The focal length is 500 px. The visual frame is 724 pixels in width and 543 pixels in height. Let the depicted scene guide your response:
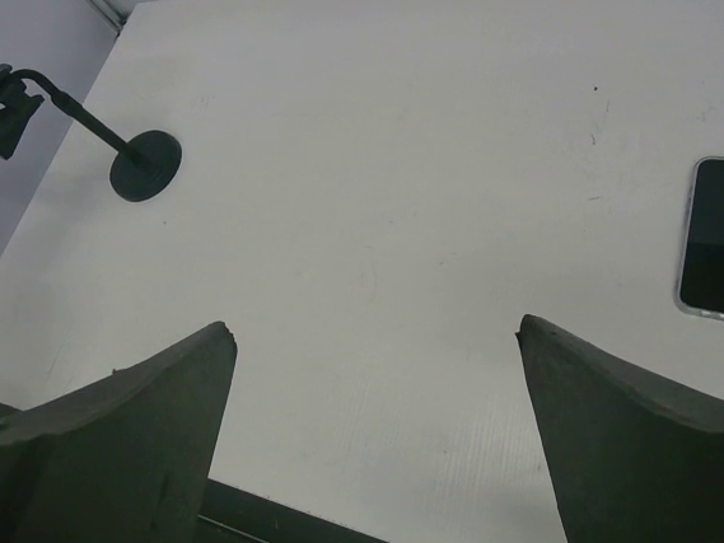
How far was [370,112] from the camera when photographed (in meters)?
0.60

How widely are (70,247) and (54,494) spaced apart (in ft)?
2.41

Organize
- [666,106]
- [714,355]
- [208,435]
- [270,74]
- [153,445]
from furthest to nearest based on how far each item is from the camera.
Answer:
[270,74] > [666,106] > [714,355] > [208,435] > [153,445]

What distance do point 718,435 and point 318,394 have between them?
17.73 inches

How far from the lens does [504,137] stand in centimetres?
52.3

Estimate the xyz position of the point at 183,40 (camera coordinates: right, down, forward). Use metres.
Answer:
(-0.284, -0.369, 0.794)

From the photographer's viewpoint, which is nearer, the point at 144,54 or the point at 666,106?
the point at 666,106

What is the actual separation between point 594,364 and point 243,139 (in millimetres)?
629

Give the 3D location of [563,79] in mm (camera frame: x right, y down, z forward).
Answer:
(217, -208, 524)

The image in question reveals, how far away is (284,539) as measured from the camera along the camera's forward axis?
45.1 cm

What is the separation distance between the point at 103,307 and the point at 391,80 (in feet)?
1.51

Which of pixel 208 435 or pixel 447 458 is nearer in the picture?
pixel 208 435

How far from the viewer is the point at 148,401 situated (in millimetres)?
97

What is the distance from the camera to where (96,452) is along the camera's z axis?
7.9 cm

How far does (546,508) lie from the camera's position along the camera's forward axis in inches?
15.19

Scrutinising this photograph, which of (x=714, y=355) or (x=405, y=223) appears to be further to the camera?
(x=405, y=223)

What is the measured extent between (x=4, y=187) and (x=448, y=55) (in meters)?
0.74

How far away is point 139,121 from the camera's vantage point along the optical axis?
2.481ft

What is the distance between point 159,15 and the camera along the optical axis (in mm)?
846

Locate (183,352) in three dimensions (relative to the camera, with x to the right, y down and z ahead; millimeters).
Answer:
(-41, 19, 116)

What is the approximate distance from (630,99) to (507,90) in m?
0.13

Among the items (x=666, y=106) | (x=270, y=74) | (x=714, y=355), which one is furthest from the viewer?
(x=270, y=74)

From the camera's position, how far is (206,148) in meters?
0.68
